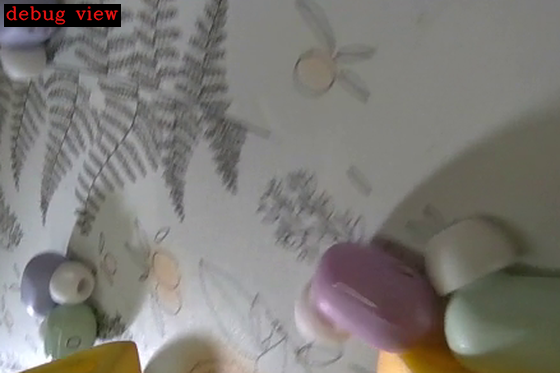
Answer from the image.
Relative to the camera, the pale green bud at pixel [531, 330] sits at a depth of seven centimetres.
